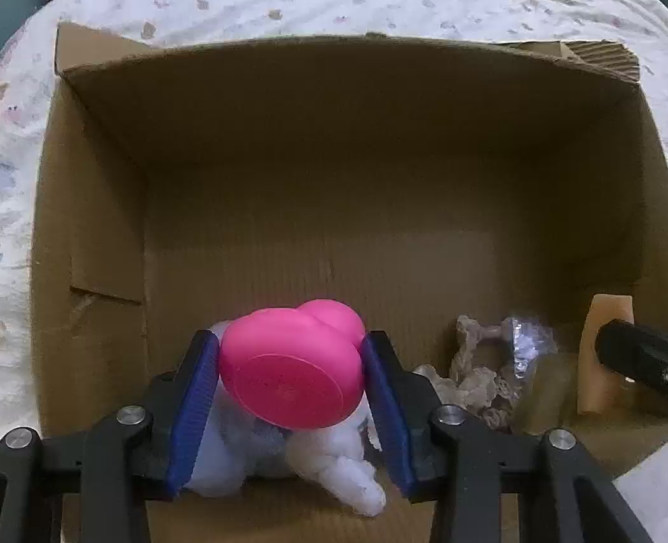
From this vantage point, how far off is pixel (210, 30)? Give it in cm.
39.5 cm.

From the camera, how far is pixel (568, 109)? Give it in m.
0.177 m.

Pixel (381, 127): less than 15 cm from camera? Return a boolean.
False

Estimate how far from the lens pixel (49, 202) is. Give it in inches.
4.3 in.

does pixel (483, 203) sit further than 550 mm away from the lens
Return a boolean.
False

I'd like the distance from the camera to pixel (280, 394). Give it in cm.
11.3 cm.

